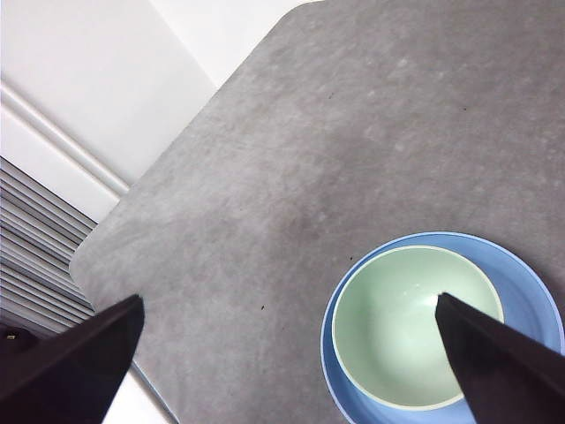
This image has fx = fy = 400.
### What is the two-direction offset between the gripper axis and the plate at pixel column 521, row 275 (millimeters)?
195mm right; 100mm down

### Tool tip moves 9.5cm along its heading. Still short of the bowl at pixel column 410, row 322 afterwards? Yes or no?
yes

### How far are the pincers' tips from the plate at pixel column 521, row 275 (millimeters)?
290mm

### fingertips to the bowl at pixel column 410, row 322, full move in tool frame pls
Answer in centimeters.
11.4cm right; 16.3cm down; 20.9cm forward

